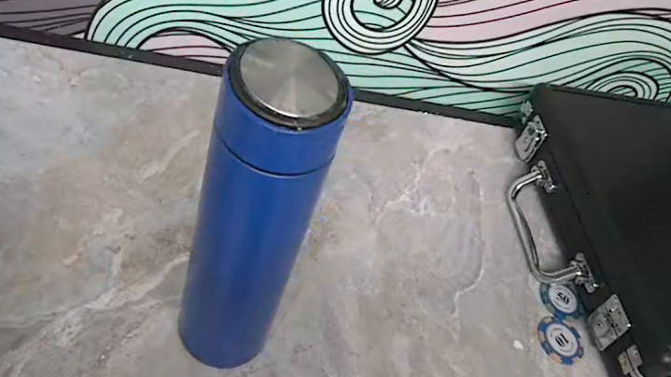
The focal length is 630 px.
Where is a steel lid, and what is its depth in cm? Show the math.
Location: (291, 85)
Edges: (234, 56), (343, 110)
Size in the image = sqrt((343 - 234)**2 + (110 - 56)**2) = 122 px
Real size ~ 5.8 cm
Depth = focal length * real size / size in the image = 630 * 5.8 / 122 = 30.0 cm
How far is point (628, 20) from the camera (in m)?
0.676
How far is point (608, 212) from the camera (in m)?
0.556
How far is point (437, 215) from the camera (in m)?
0.586
